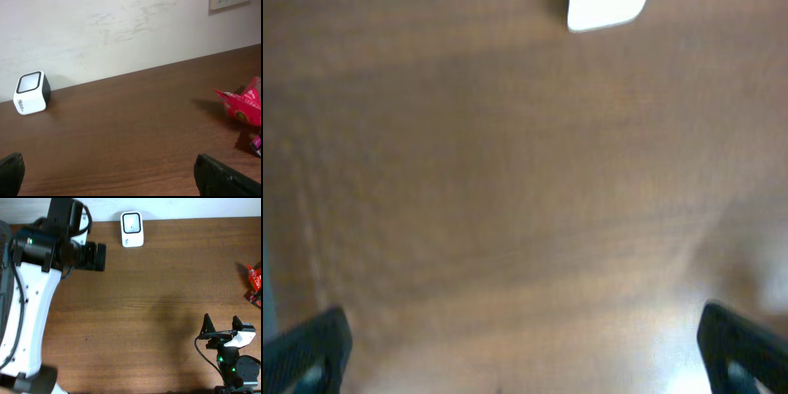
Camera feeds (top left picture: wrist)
> State the distance between the gripper fingertips and the red packet near (251, 106).
28.7 cm
